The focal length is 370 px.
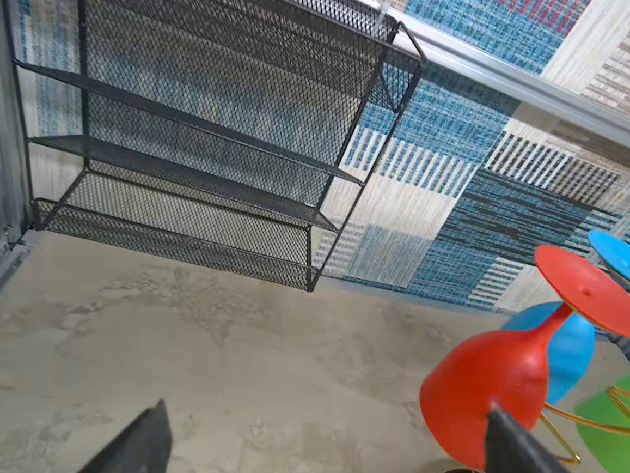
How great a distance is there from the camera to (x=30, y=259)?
47.9cm

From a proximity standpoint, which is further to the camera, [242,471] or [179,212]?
[179,212]

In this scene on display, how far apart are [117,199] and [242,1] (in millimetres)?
300

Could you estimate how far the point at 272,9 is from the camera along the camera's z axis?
0.384 m

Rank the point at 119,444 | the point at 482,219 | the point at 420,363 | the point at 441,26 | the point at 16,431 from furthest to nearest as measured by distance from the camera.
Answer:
the point at 482,219 → the point at 420,363 → the point at 441,26 → the point at 16,431 → the point at 119,444

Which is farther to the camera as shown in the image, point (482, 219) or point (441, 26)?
point (482, 219)

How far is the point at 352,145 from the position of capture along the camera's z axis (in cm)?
53.7

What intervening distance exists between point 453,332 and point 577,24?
0.467m

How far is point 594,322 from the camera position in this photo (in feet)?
0.715

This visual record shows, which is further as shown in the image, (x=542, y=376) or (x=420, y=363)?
(x=420, y=363)

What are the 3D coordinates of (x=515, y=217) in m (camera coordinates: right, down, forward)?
(0.357, -0.033, 0.635)

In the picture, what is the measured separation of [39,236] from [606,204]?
90.0 centimetres

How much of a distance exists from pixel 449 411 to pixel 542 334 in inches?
3.72

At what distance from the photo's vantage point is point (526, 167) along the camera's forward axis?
22.62 inches

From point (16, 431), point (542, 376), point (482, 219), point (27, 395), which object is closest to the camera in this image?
point (542, 376)

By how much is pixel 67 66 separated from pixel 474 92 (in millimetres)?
519

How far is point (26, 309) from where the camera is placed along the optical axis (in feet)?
1.411

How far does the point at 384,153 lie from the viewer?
54.3 centimetres

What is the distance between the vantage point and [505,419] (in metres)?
0.093

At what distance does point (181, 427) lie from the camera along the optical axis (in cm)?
39.5

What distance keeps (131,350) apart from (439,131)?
486 mm

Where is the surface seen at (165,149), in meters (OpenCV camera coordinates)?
(-0.204, -0.113, 0.504)

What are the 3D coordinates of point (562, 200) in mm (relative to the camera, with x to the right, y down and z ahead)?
(432, -60, 620)
